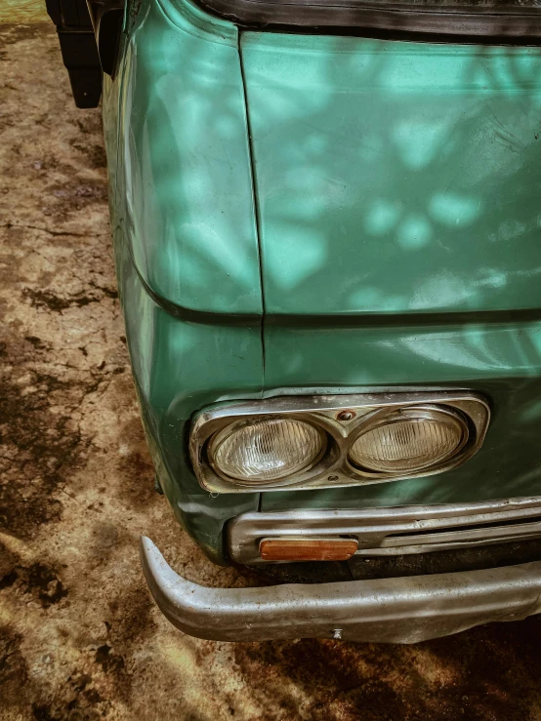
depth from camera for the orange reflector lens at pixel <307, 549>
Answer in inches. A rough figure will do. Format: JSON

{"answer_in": 47}

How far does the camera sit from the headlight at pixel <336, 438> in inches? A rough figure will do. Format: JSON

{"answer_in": 42}

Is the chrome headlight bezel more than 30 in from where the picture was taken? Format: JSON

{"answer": true}

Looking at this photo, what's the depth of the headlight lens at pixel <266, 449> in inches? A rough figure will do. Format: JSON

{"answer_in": 42}

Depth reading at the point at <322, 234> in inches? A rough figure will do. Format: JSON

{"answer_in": 41}

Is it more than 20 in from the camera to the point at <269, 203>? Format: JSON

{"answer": true}

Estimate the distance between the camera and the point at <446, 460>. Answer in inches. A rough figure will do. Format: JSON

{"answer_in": 44}

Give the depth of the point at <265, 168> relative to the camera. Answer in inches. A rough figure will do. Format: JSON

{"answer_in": 42}

